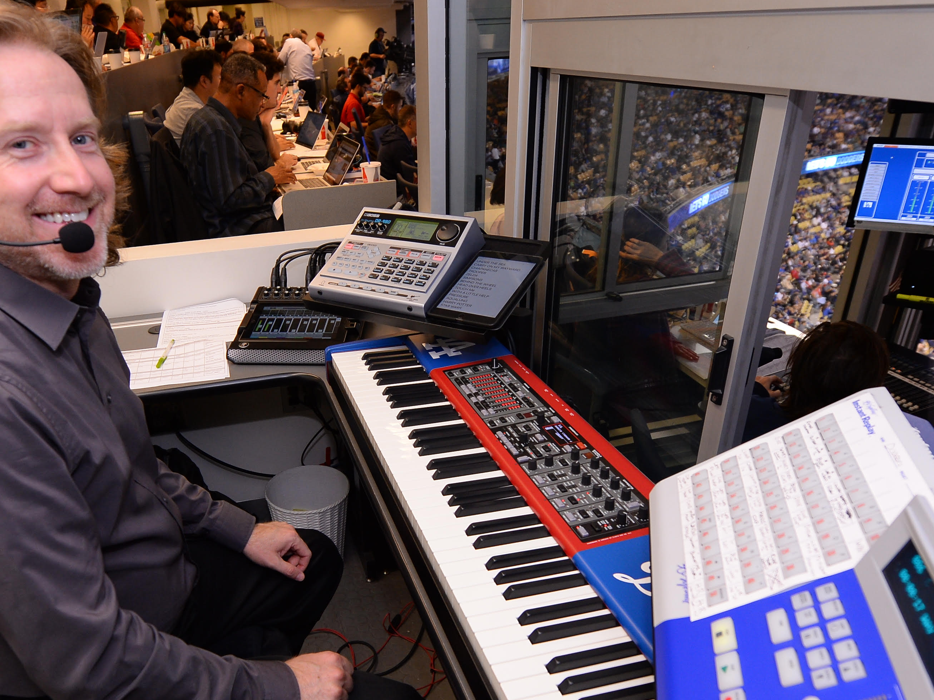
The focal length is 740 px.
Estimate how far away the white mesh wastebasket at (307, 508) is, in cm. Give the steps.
Edges: (338, 470), (338, 552)
True size ≈ 26.3 cm
Size in the image = 552 − 470 = 82 px
Depth = focal length × true size ÷ size in the image = 740 × 26.3 ÷ 82 = 237.3 cm
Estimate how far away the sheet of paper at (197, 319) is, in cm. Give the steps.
Edges: (160, 323), (242, 319)
True size ≈ 26.3 cm
Size in the image = √((242 − 160)² + (323 − 319)²) = 82 px
Depth = focal length × true size ÷ size in the image = 740 × 26.3 ÷ 82 = 237.3 cm
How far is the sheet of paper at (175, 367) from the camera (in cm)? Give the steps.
Edges: (127, 367), (226, 356)
True size ≈ 27.8 cm
Size in the image = √((226 − 127)² + (367 − 356)²) = 100 px
Depth = focal length × true size ÷ size in the image = 740 × 27.8 ÷ 100 = 205.7 cm
